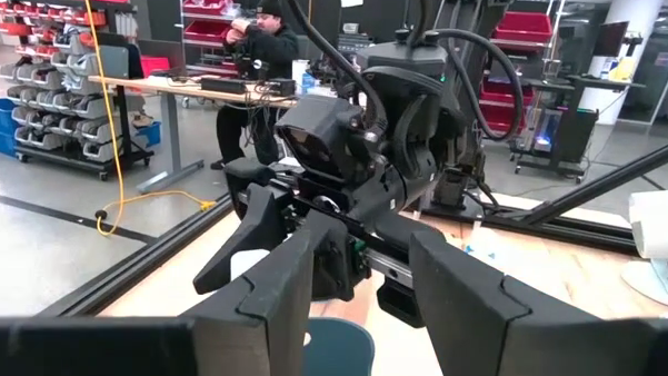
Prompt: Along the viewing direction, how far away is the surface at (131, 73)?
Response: Around 2.32 meters.

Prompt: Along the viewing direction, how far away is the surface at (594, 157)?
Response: Around 3.68 meters.

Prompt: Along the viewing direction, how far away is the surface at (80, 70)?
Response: Around 2.38 meters.

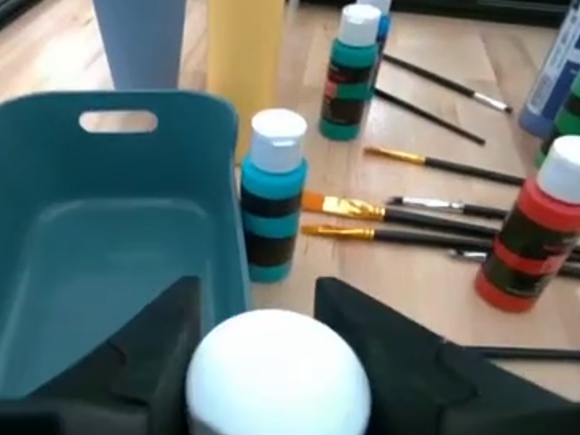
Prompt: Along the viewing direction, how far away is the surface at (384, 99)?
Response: Around 0.49 meters.

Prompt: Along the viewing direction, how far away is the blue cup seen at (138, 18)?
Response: Around 0.37 meters.

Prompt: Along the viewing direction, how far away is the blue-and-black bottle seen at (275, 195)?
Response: Around 0.26 meters.

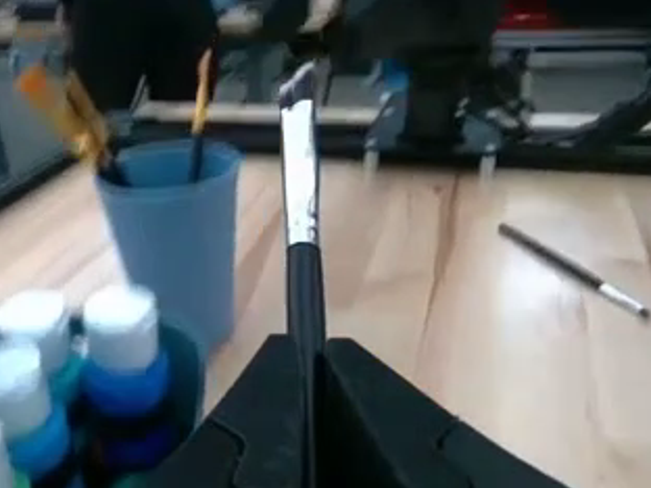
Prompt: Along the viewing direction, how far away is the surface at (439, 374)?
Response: Around 0.38 meters.

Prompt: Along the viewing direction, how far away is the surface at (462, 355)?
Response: Around 0.39 meters.

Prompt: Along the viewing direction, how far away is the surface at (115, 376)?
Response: Around 0.25 meters.

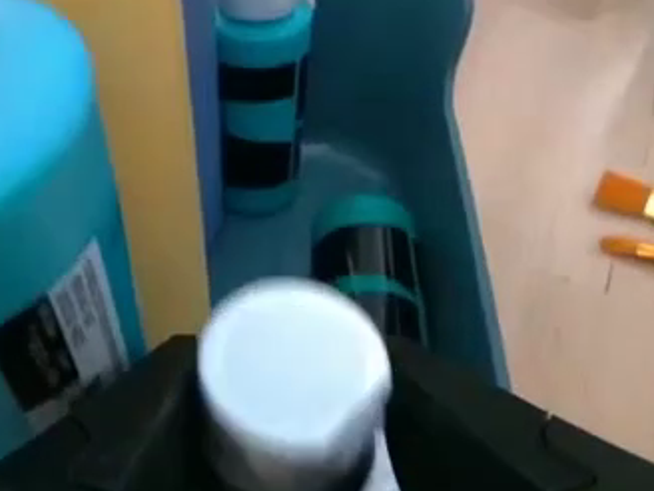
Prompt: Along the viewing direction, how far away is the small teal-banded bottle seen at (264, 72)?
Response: Around 0.20 meters.

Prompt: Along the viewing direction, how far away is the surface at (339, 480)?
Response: Around 0.09 meters.

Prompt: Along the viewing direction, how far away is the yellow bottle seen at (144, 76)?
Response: Around 0.11 meters.

